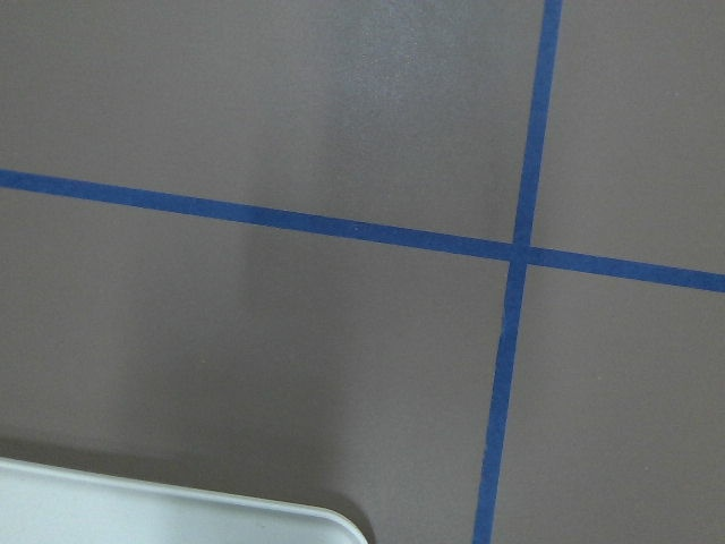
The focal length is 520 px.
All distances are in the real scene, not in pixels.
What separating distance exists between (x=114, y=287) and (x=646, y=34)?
332 millimetres

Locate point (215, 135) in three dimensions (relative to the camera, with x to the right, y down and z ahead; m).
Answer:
(-0.082, -0.076, 0.293)

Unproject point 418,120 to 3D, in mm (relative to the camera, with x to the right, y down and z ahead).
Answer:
(31, -84, 294)

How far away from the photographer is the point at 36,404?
0.289m

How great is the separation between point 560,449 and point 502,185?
0.150 metres

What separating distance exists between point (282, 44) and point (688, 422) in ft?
1.018

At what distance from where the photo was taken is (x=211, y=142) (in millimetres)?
293

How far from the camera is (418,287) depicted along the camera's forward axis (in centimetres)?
29.2

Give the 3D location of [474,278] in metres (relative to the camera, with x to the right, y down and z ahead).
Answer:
(0.062, 0.005, 0.292)

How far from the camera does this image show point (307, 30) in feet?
0.968

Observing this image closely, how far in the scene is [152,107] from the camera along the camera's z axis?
11.55 inches

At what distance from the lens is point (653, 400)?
0.290 m

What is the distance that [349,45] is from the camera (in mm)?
295

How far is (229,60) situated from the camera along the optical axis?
29.4 centimetres

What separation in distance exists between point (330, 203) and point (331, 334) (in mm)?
73

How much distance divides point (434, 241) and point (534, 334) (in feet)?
0.249

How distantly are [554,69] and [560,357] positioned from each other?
6.38 inches

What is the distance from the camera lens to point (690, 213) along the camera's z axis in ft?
0.962
